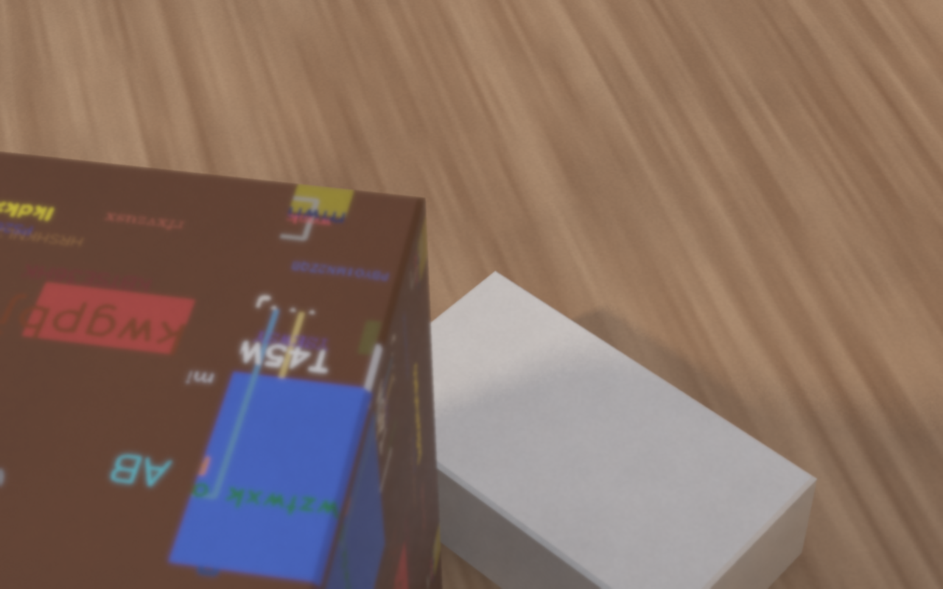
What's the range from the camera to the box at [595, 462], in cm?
32.8 cm.
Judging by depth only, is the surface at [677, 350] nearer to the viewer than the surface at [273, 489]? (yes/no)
No.
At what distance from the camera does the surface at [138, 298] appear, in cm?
22.3 cm.
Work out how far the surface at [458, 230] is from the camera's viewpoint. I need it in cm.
40.4 cm.
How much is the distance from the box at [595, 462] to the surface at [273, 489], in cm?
13.3 cm.
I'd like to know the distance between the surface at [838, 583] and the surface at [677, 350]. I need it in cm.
6.4 cm.
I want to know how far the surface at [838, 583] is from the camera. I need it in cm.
33.8 cm.
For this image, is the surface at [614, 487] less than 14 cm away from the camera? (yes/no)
No.
